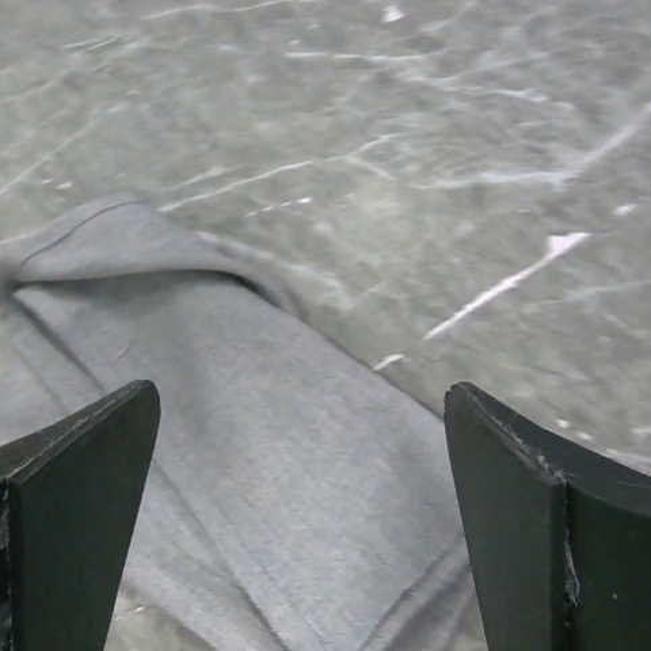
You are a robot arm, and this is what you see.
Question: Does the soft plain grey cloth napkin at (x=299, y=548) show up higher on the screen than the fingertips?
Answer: no

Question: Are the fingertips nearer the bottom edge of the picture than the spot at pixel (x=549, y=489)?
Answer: no

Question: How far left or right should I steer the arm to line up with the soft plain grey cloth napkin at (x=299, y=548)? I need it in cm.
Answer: left by 0.5 cm

